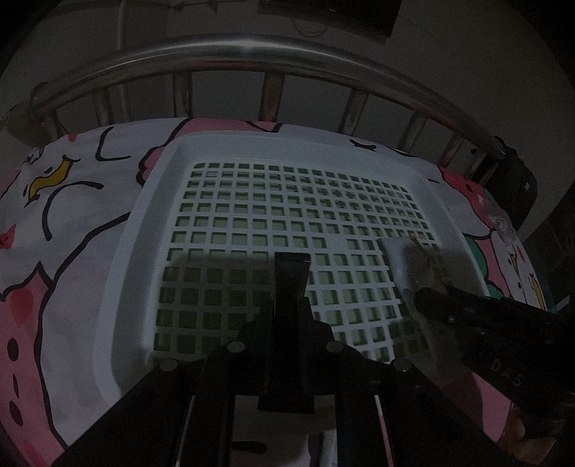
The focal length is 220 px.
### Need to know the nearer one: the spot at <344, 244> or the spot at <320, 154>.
The spot at <344, 244>

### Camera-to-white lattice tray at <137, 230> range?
12.4cm

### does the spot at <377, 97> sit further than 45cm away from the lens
No

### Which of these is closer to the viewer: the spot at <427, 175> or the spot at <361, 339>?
The spot at <361, 339>

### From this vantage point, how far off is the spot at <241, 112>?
29.3cm

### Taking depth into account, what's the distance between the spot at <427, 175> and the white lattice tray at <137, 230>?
41.7cm

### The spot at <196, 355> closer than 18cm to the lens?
Yes

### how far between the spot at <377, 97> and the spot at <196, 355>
41.2cm

